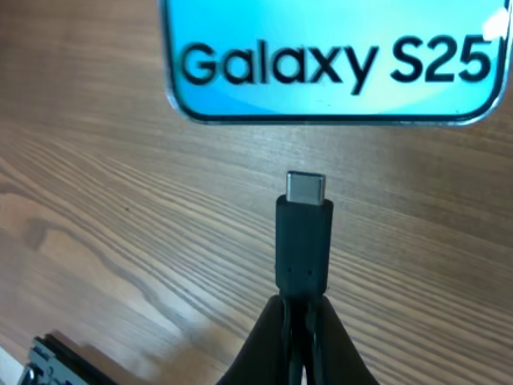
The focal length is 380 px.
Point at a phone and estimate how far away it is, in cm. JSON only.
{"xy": [305, 43], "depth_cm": 7.4}
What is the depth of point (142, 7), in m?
0.479
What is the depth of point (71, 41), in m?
0.531
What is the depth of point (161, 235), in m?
0.413
